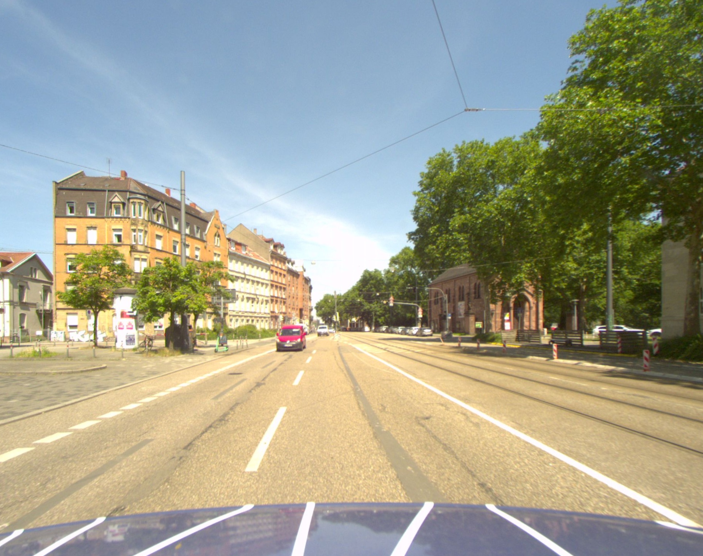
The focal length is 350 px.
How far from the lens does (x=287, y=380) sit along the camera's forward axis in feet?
34.1

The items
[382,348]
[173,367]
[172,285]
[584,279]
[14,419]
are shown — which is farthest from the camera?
[584,279]

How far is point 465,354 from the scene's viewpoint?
2009 centimetres

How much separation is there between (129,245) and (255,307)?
2869cm

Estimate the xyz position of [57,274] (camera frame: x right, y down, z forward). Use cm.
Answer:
(-3494, -50, 3807)

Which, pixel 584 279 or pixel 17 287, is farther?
pixel 584 279

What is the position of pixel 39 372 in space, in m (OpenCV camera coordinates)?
(-11.71, 3.47, 11.43)

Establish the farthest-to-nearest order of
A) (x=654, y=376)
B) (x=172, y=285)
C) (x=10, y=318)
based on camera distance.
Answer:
(x=10, y=318) → (x=172, y=285) → (x=654, y=376)

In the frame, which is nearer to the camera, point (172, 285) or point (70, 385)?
point (70, 385)

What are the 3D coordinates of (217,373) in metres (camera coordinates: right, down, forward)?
(-5.14, 3.61, 12.39)

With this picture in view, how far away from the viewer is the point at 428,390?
29.1ft

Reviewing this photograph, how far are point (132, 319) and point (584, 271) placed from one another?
5547cm

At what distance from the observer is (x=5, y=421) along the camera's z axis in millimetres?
5765

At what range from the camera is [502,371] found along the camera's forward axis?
12699 millimetres

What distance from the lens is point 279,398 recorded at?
25.6 feet

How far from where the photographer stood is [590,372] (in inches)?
503

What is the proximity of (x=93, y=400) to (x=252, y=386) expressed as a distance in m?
3.97

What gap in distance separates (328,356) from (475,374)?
29.7 feet

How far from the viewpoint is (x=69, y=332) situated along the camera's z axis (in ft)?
123

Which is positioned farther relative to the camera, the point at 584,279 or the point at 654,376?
the point at 584,279

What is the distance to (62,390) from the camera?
8.94m

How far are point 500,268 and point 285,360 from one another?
23320 mm

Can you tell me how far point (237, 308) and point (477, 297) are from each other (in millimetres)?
39483
